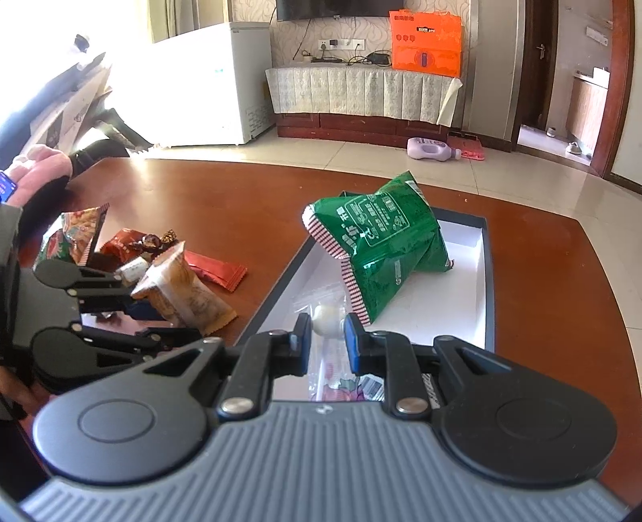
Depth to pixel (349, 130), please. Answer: 1.83 m
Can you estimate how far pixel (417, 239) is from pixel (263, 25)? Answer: 2.19 m
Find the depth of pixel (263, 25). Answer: 1.65 m
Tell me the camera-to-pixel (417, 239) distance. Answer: 0.24 m
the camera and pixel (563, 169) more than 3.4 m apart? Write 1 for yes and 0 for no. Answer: 0
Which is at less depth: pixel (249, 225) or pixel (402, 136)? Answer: pixel (249, 225)
